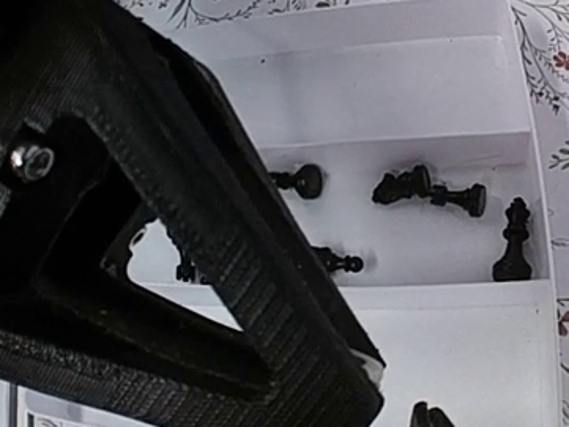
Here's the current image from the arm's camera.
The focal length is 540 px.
[INFO] estimated depth of point (472, 274): 25.8cm
[INFO] Distance (point (333, 77), point (528, 29)): 13.6cm
[INFO] depth at point (153, 333): 8.7cm
[INFO] lens-to-point (528, 29) distance: 31.5cm
[INFO] point (293, 125) distance from point (93, 100): 26.9cm
[INFO] point (440, 300) → point (153, 333) length: 19.0cm
[INFO] point (440, 300) observed depth: 24.9cm
